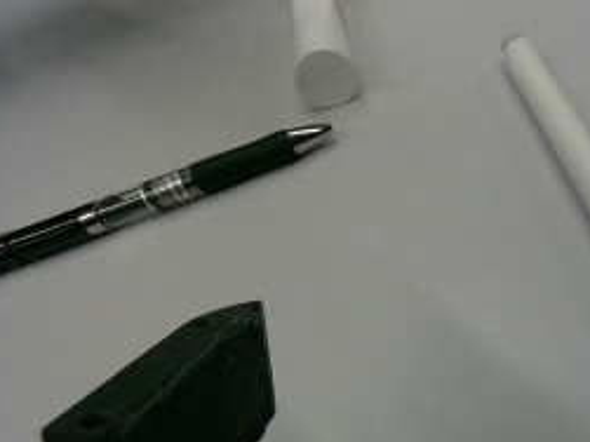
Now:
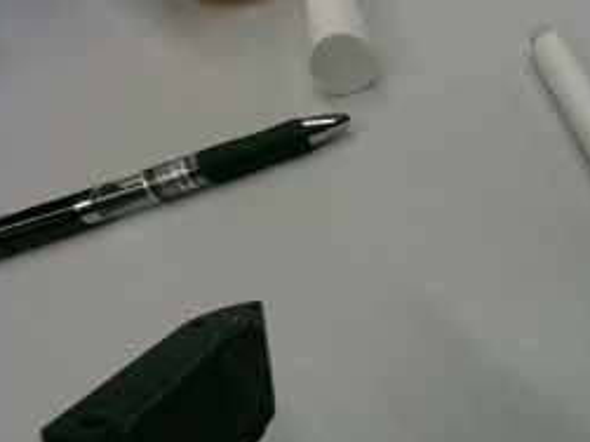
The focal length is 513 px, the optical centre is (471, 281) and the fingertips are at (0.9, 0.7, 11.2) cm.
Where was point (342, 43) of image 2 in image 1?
[326, 58]
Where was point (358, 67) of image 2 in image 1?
[341, 81]
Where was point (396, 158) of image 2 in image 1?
[375, 163]
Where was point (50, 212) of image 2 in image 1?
[58, 224]
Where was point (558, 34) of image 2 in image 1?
[526, 40]
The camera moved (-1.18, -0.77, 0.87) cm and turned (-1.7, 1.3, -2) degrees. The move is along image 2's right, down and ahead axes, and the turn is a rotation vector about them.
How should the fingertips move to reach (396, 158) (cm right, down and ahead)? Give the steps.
In image 1: (375, 163)
Lens distortion: small
Corrected for the turn = (375, 163) rotated by (1.7, -1.3, 2) degrees = (367, 143)
Shift in x = 367 - 396 = -29 px
Pixels from centre = 367 - 471 = -104 px
Depth = (focal length * move right - pixels from centre * move ahead) / shift = (513 * (-1.18) - (-104) * 0.87) / (-29) = (-605.34 - (-90.48)) / (-29) = -514.86 / (-29) = 17.8 cm
Right of the camera = (x - centre x) * depth / focal length = (396 - 471) * 17.8 / 513 = -2.6 cm
Down from the camera = (y - centre y) * depth / focal length = (158 - 281) * 17.8 / 513 = -4.3 cm
Offset = (right, down, depth) - fingertips = (-2.6, -4.3, 17.8) - (0.9, 0.7, 11.2) = (-3.5, -5.0, 6.6) cm
Between the fingers? no
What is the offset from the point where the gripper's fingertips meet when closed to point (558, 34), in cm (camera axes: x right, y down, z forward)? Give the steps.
In image 1: (526, 40)
Lens distortion: small
Corrected for the turn = (526, 40) rotated by (1.7, -1.3, 2) degrees = (524, 24)
Shift in x = 524 - 558 = -34 px
Pixels from centre = 524 - 471 = 53 px
Depth = (focal length * move right - pixels from centre * move ahead) / shift = (513 * (-1.18) - 53 * 0.87) / (-34) = (-605.34 - 46.11) / (-34) = -651.45 / (-34) = 19.2 cm
Right of the camera = (x - centre x) * depth / focal length = (558 - 471) * 19.2 / 513 = 3.3 cm
Down from the camera = (y - centre y) * depth / focal length = (34 - 281) * 19.2 / 513 = -9.2 cm
Offset = (right, down, depth) - fingertips = (3.3, -9.2, 19.2) - (0.9, 0.7, 11.2) = (2.4, -9.9, 8.0) cm
Between the fingers? no
